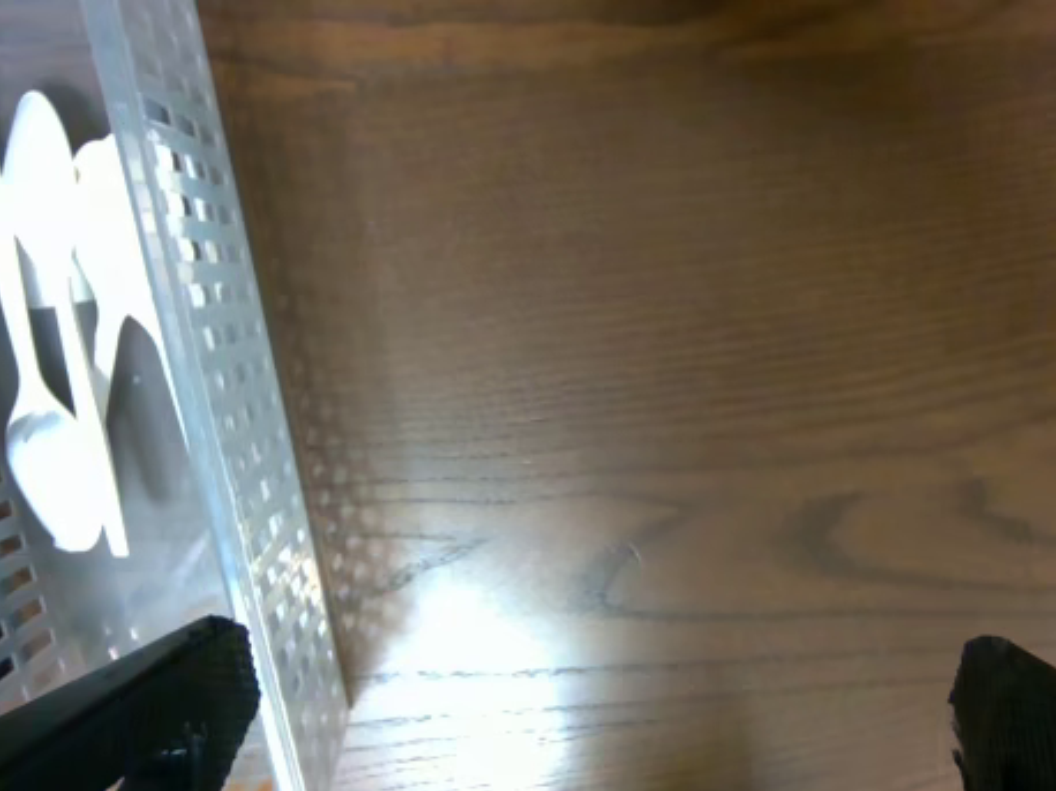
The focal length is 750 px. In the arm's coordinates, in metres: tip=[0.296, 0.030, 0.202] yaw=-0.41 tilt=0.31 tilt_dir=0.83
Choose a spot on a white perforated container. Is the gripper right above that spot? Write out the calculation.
White perforated container: at (1, 614)
Spot straight below the gripper: (545, 424)
Offset right in the image ~ -0.201 m
Offset up in the image ~ -0.066 m
Image right, in the arm's axes = (cos(yaw), sin(yaw)) = (cos(-0.41), sin(-0.41)) = (0.917, -0.399)
Image up, in the arm's axes = (-sin(yaw), cos(yaw)) = (0.399, 0.917)
Move = offset right * image right + offset up * image up = -0.201 * (0.917, -0.399) + (-0.066) * (0.399, 0.917) = (-0.211, 0.020) m
Goal = tip + move = (0.296, 0.030) + (-0.211, 0.020) = (0.085, 0.050) m
Distance to move = sqrt((-0.211)**2 + 0.020**2) = 0.212 m
Lined up (within 0.02 m)? 0.212 >= 0.02, so no
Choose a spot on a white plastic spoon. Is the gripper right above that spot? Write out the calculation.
White plastic spoon: at (42, 434)
Spot straight below the gripper: (545, 424)
Offset right in the image ~ -0.188 m
Offset up in the image ~ -0.001 m
Image right, in the arm's axes = (cos(yaw), sin(yaw)) = (cos(-0.41), sin(-0.41)) = (0.917, -0.399)
Image up, in the arm's axes = (-sin(yaw), cos(yaw)) = (0.399, 0.917)
Move = offset right * image right + offset up * image up = -0.188 * (0.917, -0.399) + (-0.001) * (0.399, 0.917) = (-0.173, 0.074) m
Goal = tip + move = (0.296, 0.030) + (-0.173, 0.074) = (0.123, 0.104) m
Distance to move = sqrt((-0.173)**2 + 0.074**2) = 0.188 m
Lined up (within 0.02 m)? 0.188 >= 0.02, so no
